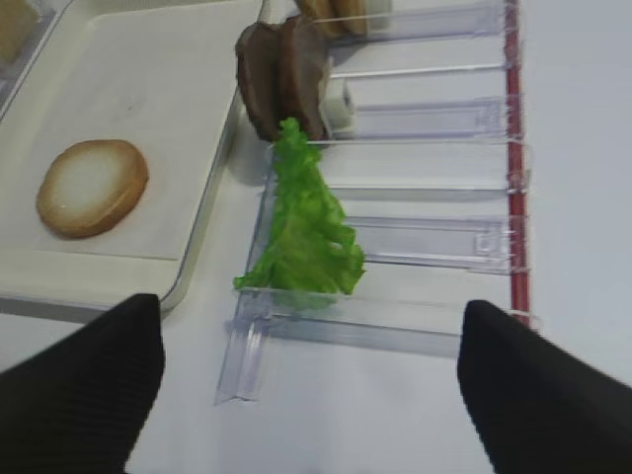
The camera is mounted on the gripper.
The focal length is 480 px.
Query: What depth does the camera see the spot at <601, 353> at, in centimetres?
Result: 26.8 cm.
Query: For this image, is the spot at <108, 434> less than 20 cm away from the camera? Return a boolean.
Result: True
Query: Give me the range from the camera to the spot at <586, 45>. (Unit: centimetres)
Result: 37.2 cm.
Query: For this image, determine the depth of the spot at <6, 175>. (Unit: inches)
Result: 18.3 in.
